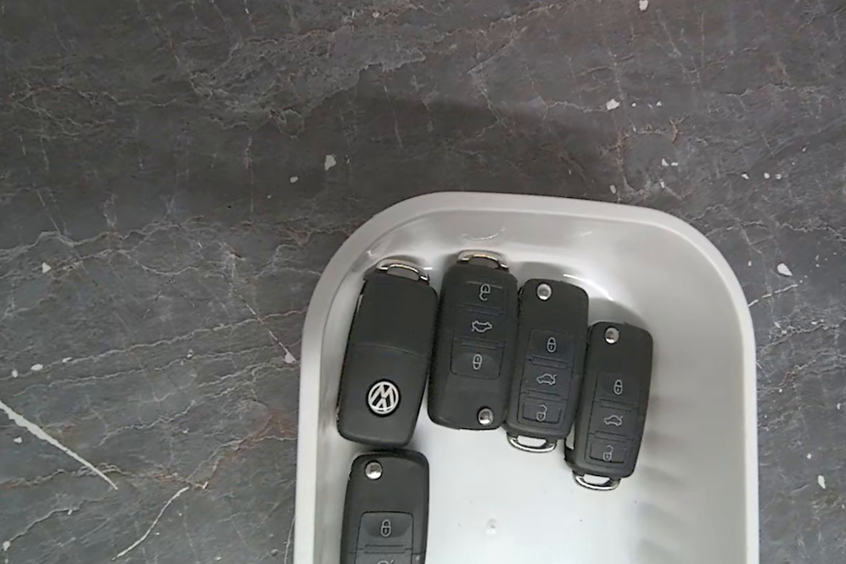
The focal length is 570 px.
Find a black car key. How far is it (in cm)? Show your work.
Location: (383, 517)
Opposite edges: (342, 543), (424, 547)
Size in pixels = sqrt((424 - 342)**2 + (547 - 543)**2) = 82 px
Physical size ~ 3.2 cm
Distance from the camera = focal length * physical size / size in pixels = 570 * 3.2 / 82 = 22.2 cm
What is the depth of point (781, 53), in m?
0.300
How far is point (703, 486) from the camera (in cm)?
22.9
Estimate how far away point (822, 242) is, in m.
0.303
